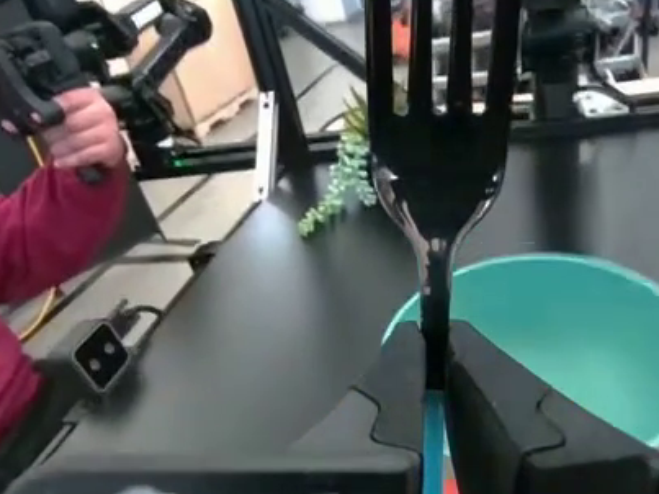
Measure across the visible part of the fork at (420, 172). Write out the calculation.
Actual span ≈ 2.4 cm
Edges: (372, 172), (502, 172)
Span in pixels = 502 - 372 = 130 px
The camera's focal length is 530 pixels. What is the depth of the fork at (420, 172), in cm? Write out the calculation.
Distance from the camera = focal length × actual span / span in pixels = 530 × 2.4 / 130 = 9.8 cm
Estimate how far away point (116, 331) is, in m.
0.44
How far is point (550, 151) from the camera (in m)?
0.63
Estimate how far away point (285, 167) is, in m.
0.75
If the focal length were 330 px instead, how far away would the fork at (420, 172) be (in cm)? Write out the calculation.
Distance from the camera = focal length × actual span / span in pixels = 330 × 2.4 / 130 = 6.1 cm
